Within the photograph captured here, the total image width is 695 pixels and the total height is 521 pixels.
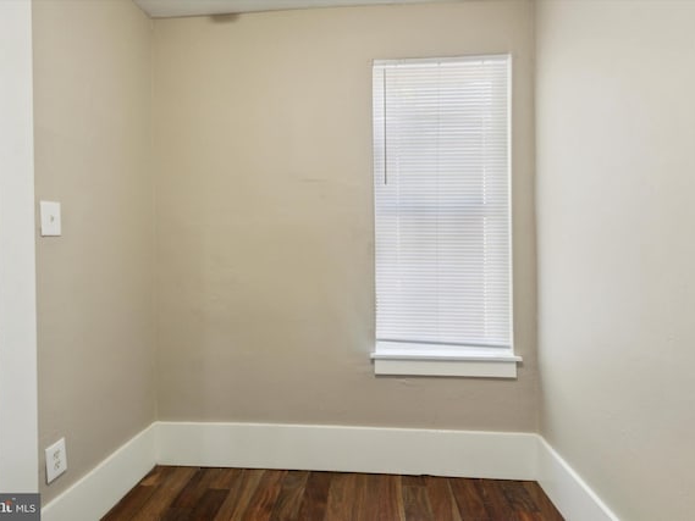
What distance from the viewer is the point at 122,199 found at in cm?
175

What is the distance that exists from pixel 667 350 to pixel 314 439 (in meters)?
1.50

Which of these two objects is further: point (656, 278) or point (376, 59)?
point (376, 59)

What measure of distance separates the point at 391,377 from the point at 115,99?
6.02 ft

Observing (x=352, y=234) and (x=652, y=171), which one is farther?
(x=352, y=234)

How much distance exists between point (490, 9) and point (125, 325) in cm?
230

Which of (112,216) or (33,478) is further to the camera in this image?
(112,216)

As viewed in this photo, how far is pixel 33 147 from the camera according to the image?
4.17ft

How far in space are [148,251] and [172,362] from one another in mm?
592

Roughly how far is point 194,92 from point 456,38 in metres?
1.34

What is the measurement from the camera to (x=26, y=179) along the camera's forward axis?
123 cm

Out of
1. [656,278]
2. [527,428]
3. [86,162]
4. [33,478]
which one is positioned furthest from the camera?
[527,428]

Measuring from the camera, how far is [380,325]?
1.92 metres

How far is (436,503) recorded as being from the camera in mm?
1625

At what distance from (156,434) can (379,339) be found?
1.26 meters

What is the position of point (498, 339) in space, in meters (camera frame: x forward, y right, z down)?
(1.87, 0.75, 0.39)

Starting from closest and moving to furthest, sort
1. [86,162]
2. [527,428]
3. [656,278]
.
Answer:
[656,278], [86,162], [527,428]

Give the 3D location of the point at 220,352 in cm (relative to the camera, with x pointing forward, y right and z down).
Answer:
(195, -66, 47)

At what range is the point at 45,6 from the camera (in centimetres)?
134

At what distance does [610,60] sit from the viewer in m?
1.25

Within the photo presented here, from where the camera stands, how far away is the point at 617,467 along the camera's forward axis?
1228 millimetres

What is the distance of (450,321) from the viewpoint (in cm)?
190

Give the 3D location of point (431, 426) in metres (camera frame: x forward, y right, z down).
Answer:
(1.86, 0.42, 0.82)
